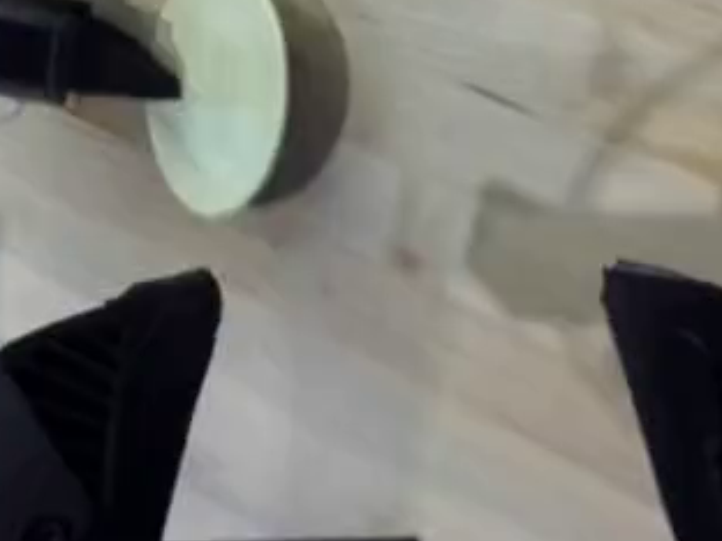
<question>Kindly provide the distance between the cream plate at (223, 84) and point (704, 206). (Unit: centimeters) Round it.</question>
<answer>22 centimeters</answer>
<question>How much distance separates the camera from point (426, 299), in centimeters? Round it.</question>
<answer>39 centimeters</answer>
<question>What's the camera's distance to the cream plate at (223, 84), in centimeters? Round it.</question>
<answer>39 centimeters</answer>
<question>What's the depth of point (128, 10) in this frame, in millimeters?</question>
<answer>430 millimeters</answer>
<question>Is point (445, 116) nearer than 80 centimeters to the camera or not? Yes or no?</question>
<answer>yes</answer>
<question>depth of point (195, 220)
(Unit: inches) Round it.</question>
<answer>17 inches</answer>
